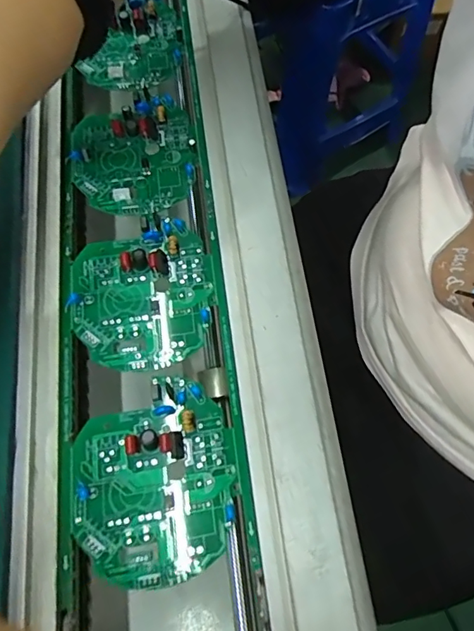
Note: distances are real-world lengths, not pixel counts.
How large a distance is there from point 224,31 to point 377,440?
424mm

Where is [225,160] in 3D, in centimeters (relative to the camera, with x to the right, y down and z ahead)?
(-0.8, -10.5, 31.6)

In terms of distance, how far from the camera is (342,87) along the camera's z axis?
1.195 m

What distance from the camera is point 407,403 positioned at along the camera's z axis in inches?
14.85

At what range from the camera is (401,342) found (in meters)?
0.354

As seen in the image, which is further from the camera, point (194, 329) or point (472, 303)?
point (194, 329)

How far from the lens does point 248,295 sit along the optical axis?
285 mm

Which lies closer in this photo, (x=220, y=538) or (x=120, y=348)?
(x=220, y=538)

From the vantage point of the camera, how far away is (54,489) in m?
0.261

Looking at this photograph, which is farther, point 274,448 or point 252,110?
point 252,110

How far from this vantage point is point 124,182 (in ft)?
1.045

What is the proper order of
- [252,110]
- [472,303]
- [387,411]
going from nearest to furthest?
[472,303], [252,110], [387,411]

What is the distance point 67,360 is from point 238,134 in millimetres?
184

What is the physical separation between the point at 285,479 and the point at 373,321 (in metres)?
0.178

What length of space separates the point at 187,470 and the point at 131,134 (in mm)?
223

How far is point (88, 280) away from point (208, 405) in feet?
0.346

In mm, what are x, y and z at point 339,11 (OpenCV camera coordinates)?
(171, -510, 747)

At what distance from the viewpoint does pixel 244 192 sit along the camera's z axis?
12.18 inches

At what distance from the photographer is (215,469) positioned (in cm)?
26.4

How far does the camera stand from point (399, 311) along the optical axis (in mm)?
350

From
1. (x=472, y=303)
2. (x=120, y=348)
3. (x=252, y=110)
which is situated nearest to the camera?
(x=472, y=303)

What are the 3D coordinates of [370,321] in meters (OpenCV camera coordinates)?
(0.110, 0.004, 0.389)

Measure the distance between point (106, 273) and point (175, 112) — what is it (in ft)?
0.427
